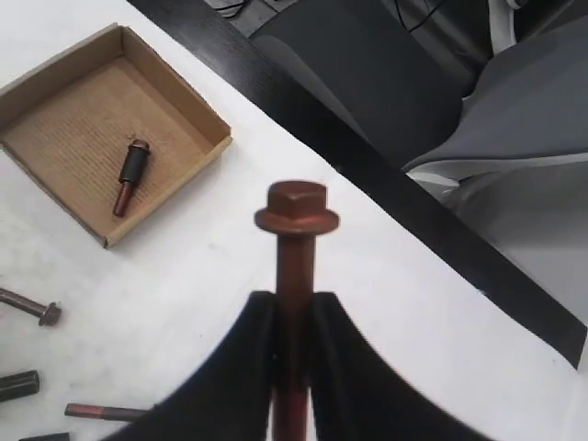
farther one between the flanged hex bolt seen at column 296, row 207 and the spot at pixel column 534, row 83 = the spot at pixel column 534, row 83
farther one between the spot at pixel column 476, row 30 and the spot at pixel column 505, row 105 = the spot at pixel column 476, row 30
farther one between the spot at pixel column 548, row 64 and the spot at pixel column 138, row 112 = the spot at pixel column 548, row 64
the spot at pixel column 379, row 100 depth value = 0.95m
the spot at pixel column 545, row 27 distance to camera = 1.03m
the spot at pixel column 505, row 105 ↔ the flanged hex bolt seen at column 296, row 207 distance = 0.74m
true distance the spot at pixel column 476, row 30 to the spot at pixel column 545, row 27 = 0.74m
